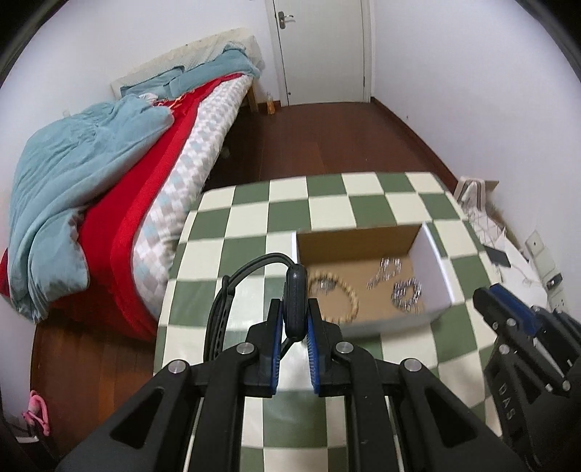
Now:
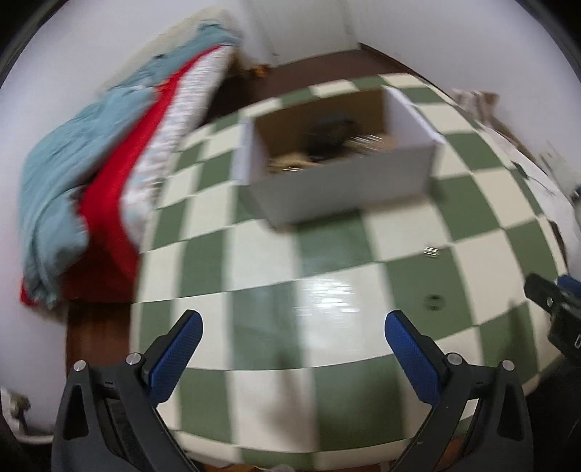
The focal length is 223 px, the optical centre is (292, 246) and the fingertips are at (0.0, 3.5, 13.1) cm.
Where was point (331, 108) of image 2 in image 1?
[368, 237]
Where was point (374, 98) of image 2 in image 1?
[408, 233]
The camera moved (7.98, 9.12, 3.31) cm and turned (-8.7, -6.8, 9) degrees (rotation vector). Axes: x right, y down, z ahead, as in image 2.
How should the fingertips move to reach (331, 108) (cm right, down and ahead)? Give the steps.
Match in image 1: (368, 237)
Lens distortion: too large to triangulate
Depth ≈ 22.4 cm
Right of the camera ≈ 4.6 cm
Down from the camera ≈ -16.3 cm
Offset = (right, down, depth) − fingertips = (4.6, -16.3, 22.4) − (0.0, 3.5, 13.1) = (4.6, -19.8, 9.3) cm
Between the fingers? no
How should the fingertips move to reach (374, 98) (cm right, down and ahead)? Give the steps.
Match in image 1: (408, 233)
Lens distortion: too large to triangulate
Depth ≈ 21.0 cm
Right of the camera ≈ 9.8 cm
Down from the camera ≈ -17.7 cm
Offset = (right, down, depth) − fingertips = (9.8, -17.7, 21.0) − (0.0, 3.5, 13.1) = (9.8, -21.2, 7.9) cm
Between the fingers? no
